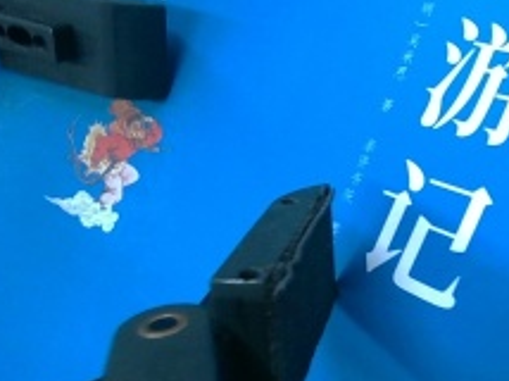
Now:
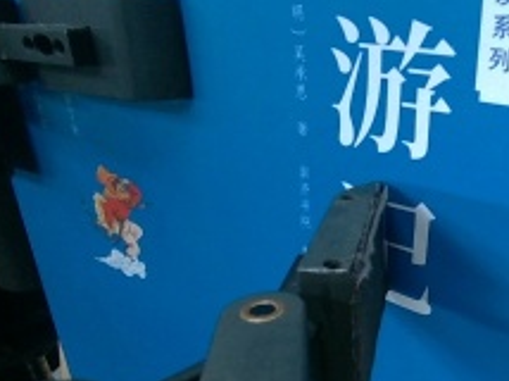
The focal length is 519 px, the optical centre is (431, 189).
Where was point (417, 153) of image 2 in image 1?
moved
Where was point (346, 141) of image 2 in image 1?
moved
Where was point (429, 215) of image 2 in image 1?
moved
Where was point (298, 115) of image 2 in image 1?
moved
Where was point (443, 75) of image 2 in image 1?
moved
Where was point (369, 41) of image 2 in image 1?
moved
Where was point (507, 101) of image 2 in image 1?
moved
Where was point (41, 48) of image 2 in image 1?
moved
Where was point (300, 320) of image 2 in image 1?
on the gripper
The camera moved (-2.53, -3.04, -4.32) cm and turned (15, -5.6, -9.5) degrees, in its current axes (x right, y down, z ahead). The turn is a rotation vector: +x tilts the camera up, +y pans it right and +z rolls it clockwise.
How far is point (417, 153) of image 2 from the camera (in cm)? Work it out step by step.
In image 1: it moved, so can't triangulate
Depth by eye: about 8.8 cm
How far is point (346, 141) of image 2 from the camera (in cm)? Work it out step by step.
In image 1: it moved, so can't triangulate
Depth by eye: about 9.4 cm
